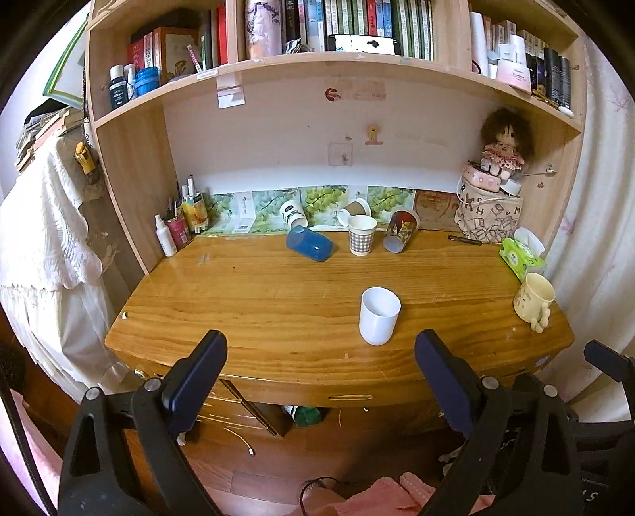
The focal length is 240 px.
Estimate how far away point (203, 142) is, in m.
0.618
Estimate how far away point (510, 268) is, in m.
0.528
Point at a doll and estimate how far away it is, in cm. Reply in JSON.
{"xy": [506, 133], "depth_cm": 45.3}
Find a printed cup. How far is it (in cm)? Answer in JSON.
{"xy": [362, 226], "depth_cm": 57.0}
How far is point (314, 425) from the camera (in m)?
0.869
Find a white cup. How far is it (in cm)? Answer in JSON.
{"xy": [380, 303], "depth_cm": 38.5}
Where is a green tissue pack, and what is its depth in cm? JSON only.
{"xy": [516, 255], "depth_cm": 48.9}
